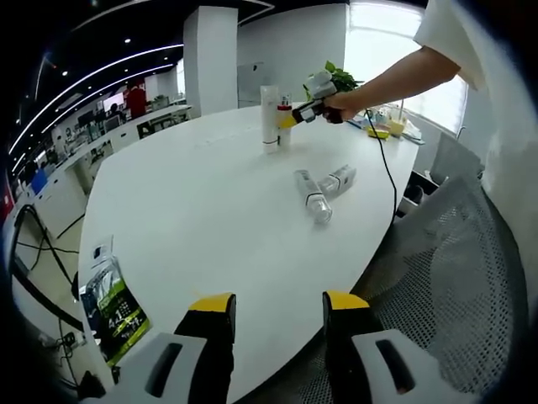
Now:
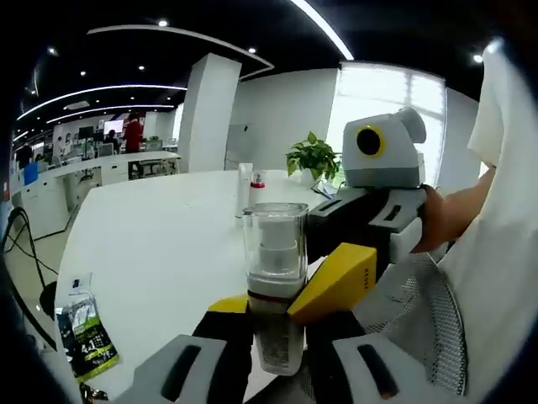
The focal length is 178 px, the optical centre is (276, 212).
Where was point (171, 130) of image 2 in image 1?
[176, 87]
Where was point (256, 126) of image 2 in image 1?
[266, 64]
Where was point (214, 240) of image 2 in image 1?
[243, 170]
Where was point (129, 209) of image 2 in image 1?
[145, 164]
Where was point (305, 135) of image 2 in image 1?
[322, 65]
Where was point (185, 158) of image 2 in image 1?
[196, 107]
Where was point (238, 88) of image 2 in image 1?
[239, 32]
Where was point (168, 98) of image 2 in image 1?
[165, 58]
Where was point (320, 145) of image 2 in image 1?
[340, 73]
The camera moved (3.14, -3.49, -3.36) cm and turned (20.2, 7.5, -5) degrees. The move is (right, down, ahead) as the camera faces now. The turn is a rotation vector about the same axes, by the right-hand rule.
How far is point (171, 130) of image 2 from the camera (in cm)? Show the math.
Match in image 1: (176, 87)
Lens distortion: too large to triangulate
Depth: about 517.8 cm
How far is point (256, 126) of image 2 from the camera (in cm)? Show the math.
Match in image 1: (266, 64)
Lens distortion: too large to triangulate
Depth: about 317.5 cm
